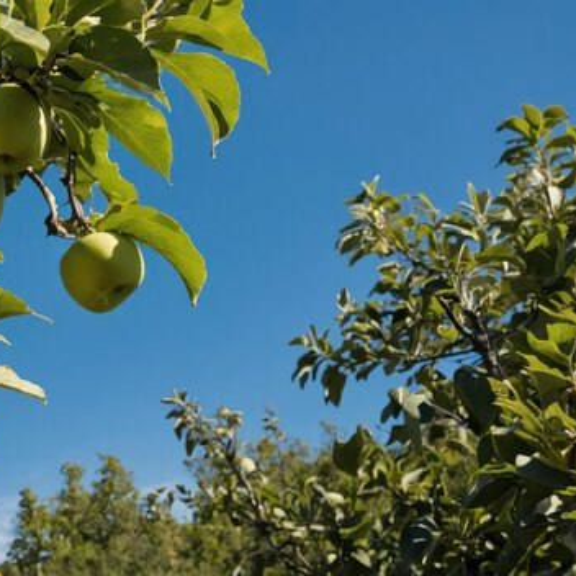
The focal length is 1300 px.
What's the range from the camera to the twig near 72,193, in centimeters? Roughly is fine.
about 108 centimetres
